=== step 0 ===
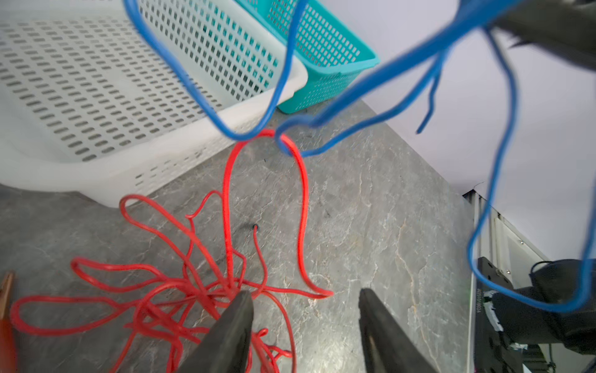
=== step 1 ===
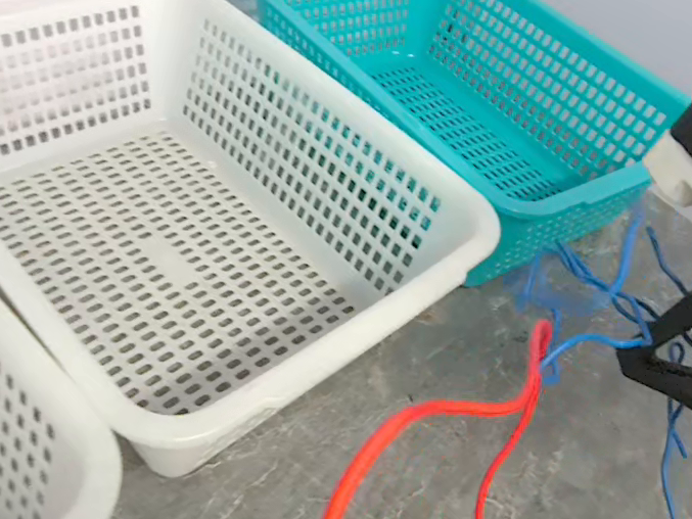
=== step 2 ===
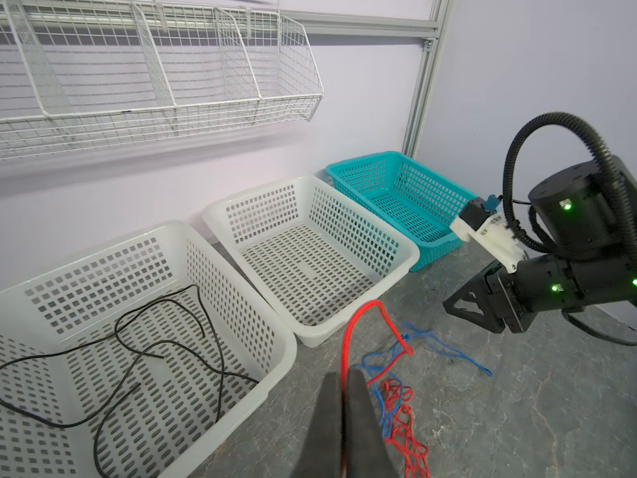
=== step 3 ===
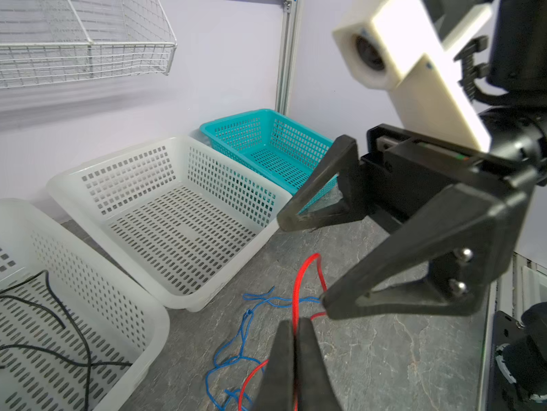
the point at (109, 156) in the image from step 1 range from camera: 21.3 in
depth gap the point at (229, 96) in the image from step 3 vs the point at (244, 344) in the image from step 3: 12.7 in
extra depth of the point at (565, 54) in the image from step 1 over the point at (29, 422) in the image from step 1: 14.5 in
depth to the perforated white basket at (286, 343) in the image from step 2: 12.9 in
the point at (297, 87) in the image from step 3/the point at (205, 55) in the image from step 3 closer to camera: the point at (205, 55) in the image from step 3
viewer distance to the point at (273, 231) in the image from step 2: 24.9 in
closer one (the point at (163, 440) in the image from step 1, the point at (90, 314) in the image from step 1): the point at (163, 440) in the image from step 1
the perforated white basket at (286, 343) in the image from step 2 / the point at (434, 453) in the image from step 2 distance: 9.1 in
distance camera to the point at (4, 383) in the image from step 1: 11.5 in
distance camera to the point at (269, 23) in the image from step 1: 23.0 in
